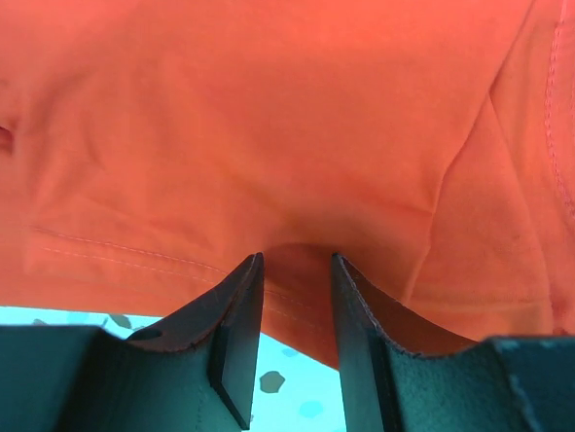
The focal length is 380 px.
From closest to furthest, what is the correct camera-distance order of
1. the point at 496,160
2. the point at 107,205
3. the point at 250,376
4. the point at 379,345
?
the point at 379,345, the point at 250,376, the point at 496,160, the point at 107,205

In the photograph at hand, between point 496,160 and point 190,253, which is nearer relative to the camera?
point 496,160

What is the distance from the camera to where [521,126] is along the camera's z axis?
13.4 cm

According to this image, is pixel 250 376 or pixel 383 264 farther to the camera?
pixel 383 264

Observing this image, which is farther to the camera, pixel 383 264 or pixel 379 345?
pixel 383 264

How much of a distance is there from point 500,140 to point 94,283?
0.604ft

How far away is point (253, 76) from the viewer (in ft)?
0.460

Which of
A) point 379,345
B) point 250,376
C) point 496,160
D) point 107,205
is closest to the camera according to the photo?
point 379,345

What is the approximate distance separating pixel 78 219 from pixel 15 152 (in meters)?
0.035

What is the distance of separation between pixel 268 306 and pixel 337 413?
7.7cm

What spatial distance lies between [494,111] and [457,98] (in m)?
0.015

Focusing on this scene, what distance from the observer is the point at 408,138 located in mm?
138

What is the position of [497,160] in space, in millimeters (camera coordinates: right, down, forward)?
(75, -20, 133)

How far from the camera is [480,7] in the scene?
12.5 centimetres

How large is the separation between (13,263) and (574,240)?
0.836 ft

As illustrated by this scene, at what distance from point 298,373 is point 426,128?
0.427ft

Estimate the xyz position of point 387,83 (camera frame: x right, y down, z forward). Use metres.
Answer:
(0.036, -0.047, 0.136)

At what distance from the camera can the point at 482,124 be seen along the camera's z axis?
0.440 feet

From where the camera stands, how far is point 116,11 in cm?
13.7

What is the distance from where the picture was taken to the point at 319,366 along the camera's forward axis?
186 millimetres

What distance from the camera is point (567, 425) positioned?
1.11 inches

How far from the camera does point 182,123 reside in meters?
0.148

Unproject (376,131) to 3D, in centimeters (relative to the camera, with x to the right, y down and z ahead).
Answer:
(3.3, -3.1, 14.0)
